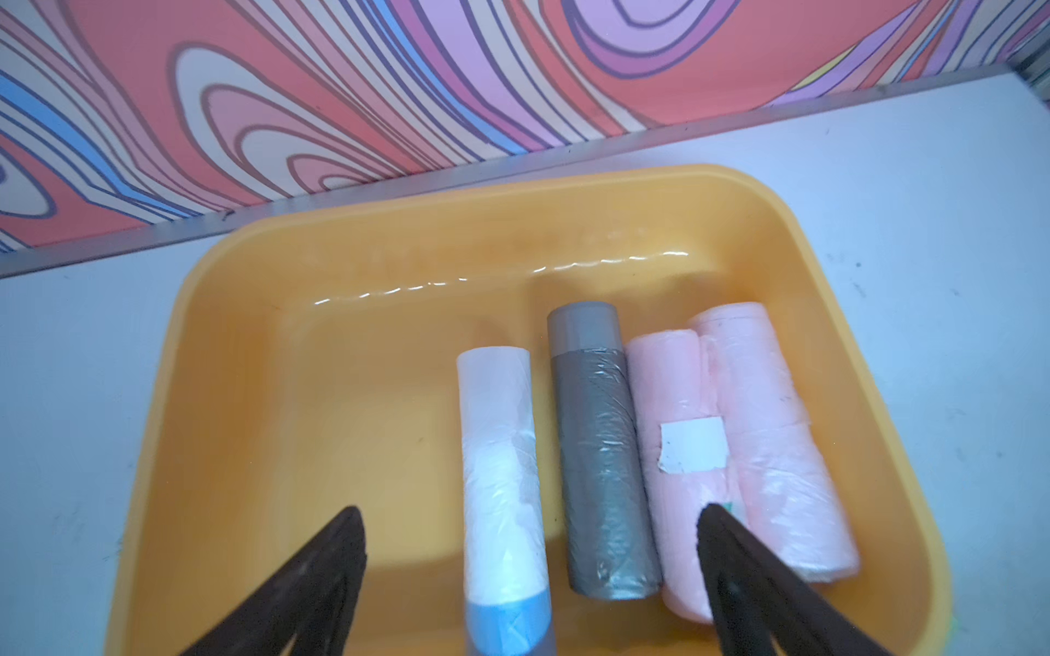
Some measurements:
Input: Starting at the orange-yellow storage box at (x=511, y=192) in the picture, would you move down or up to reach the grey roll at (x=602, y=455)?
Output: down
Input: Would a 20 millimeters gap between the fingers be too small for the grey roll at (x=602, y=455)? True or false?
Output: true
